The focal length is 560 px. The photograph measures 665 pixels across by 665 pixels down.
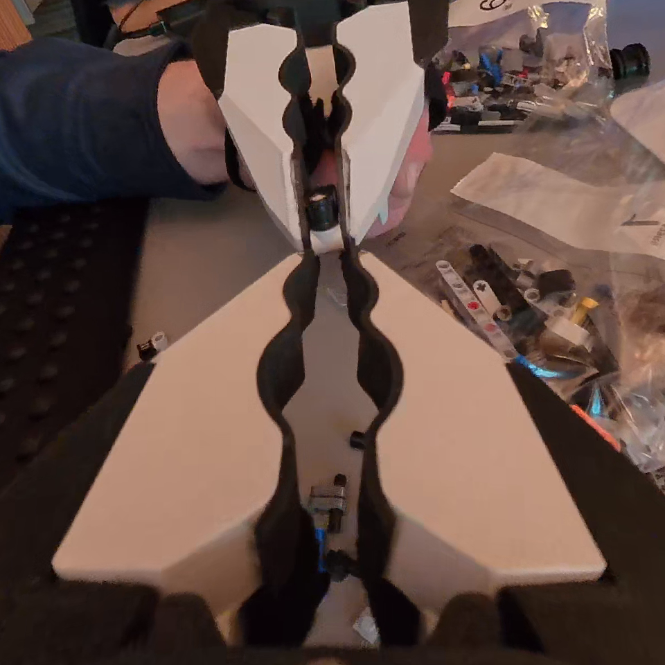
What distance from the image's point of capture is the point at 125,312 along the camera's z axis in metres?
0.324

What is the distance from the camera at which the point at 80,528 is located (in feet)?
0.225

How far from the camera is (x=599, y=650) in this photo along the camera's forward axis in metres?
0.058

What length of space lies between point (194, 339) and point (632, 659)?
0.076m

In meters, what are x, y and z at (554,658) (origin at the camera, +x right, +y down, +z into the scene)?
(0.022, 0.032, 0.057)

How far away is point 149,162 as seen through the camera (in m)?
0.347

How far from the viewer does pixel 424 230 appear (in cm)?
32.0

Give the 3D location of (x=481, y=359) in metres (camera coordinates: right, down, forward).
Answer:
(0.026, 0.004, 0.096)

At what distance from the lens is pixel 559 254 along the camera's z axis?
279mm

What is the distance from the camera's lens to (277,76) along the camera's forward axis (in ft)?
0.563

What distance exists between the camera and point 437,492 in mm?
74

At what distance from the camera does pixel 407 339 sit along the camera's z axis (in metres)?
0.100

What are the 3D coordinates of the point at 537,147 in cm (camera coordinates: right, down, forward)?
(13.3, -12.2, 35.6)
